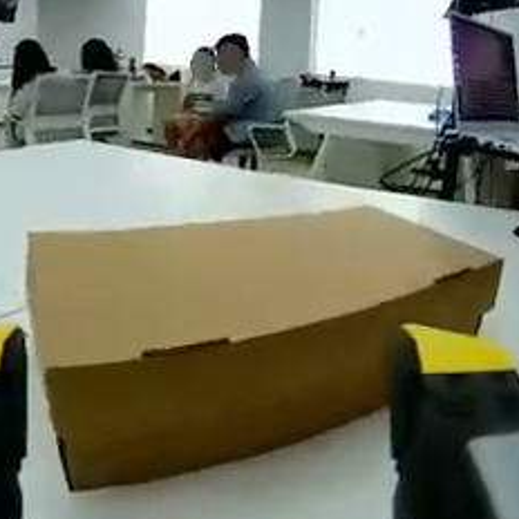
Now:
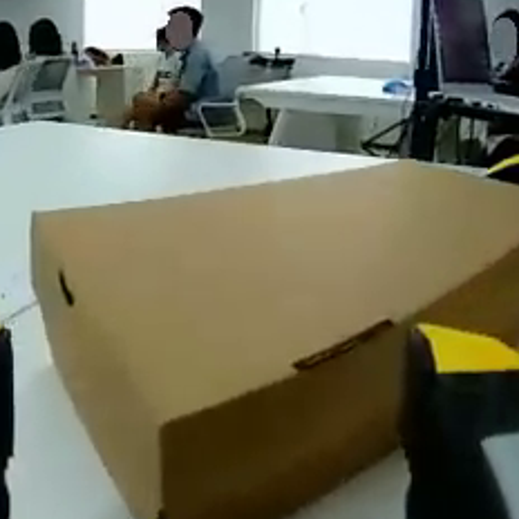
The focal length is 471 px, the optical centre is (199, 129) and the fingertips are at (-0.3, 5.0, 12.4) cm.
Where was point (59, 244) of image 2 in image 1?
[42, 257]
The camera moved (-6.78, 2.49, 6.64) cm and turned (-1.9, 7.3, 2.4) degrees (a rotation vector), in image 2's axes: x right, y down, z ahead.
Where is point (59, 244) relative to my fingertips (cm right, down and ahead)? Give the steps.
Same point in image 1: (42, 257)
Lens distortion: too large to triangulate
Estimated depth ~ 18.8 cm
Right of the camera ~ -5.9 cm
Down from the camera ~ 4.9 cm
From the fingertips = (right, down, depth) - fingertips = (-5.9, 4.9, 18.8) - (-0.3, 5.0, 12.4) = (-5.6, -0.1, 6.4) cm
Would closing now pinch that exact spot? no
